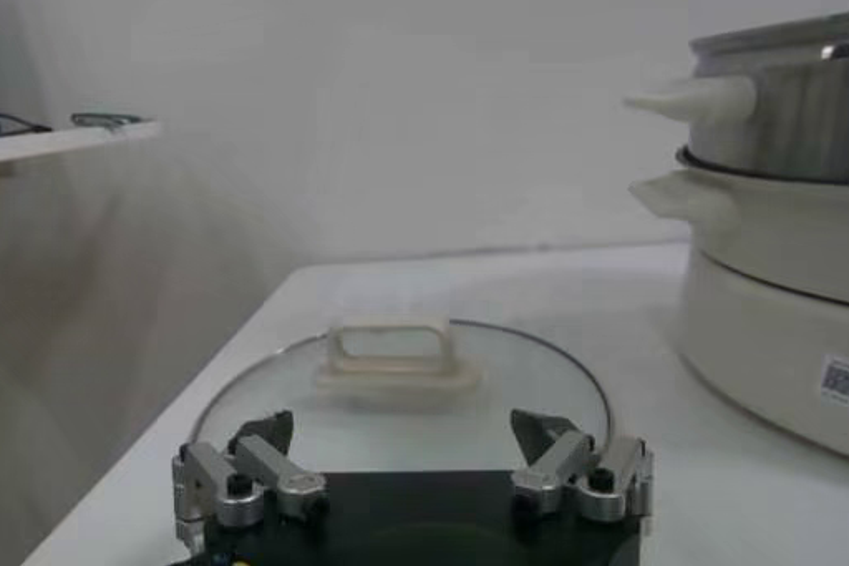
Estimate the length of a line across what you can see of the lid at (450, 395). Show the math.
Actual size: about 28.7 cm
Edge pixels: (218, 395), (602, 395)
Size in pixels = 602 - 218 = 384 px
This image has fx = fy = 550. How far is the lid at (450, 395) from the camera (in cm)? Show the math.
Depth = focal length * actual size / size in pixels = 550 * 28.7 / 384 = 41.1 cm
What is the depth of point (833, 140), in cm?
24.6
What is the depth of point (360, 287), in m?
0.64
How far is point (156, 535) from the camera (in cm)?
29.7
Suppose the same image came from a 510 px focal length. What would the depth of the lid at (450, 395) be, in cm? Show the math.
Depth = focal length * actual size / size in pixels = 510 * 28.7 / 384 = 38.1 cm
